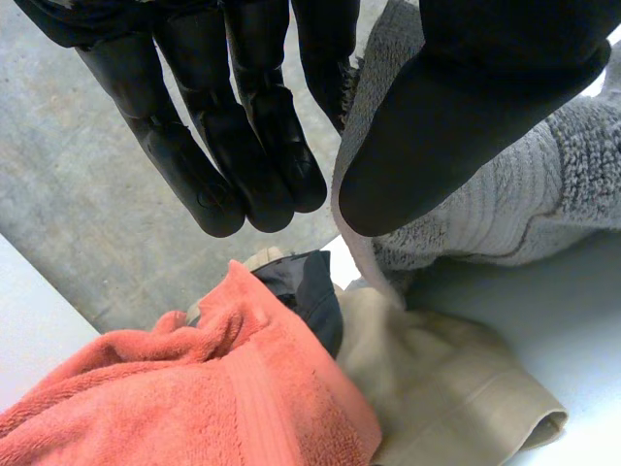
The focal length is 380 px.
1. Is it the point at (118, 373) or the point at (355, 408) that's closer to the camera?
point at (355, 408)
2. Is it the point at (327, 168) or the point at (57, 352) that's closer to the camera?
point at (57, 352)
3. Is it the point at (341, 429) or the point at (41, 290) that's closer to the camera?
point at (341, 429)
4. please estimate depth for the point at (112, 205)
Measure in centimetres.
57.5
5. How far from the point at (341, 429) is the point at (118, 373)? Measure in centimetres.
16.8
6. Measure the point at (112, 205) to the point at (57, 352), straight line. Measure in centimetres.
22.0
